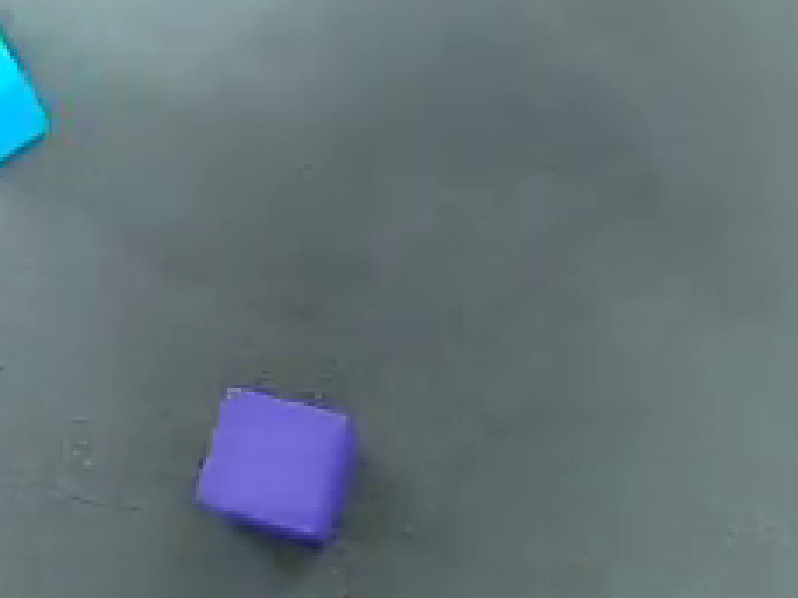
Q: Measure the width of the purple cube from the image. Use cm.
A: 3.3 cm or so.
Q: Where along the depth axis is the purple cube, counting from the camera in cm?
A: About 17.4 cm.
